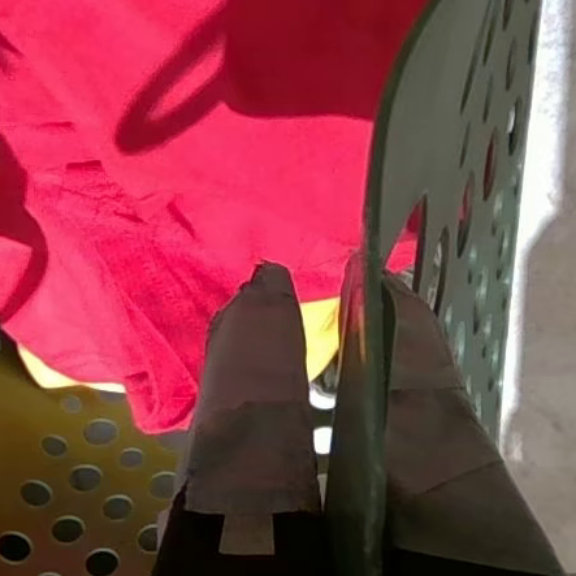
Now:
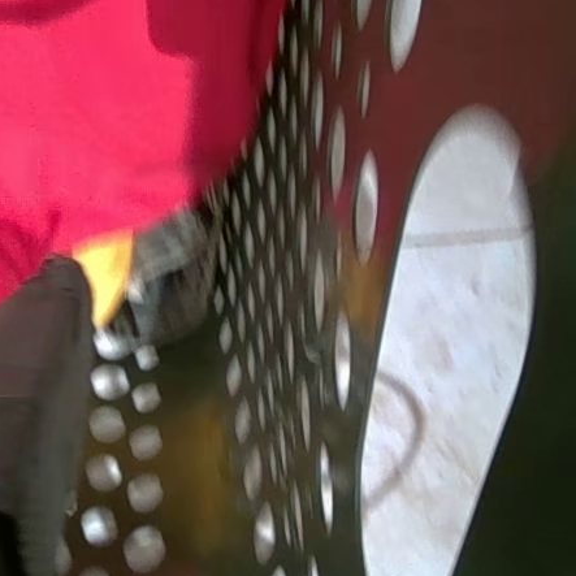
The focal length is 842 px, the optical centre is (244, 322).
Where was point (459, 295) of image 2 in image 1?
out of view
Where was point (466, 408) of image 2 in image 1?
out of view
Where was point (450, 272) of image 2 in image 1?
out of view
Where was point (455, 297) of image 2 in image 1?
out of view
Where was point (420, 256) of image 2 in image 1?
out of view
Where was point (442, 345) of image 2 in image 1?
out of view
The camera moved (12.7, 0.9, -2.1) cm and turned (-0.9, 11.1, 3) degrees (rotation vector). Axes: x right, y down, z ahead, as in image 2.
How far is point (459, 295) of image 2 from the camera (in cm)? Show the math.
Same point in image 1: out of view, so can't triangulate
Depth: about 51.8 cm
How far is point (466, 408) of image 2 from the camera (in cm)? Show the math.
Same point in image 1: out of view, so can't triangulate
Depth: about 56.6 cm
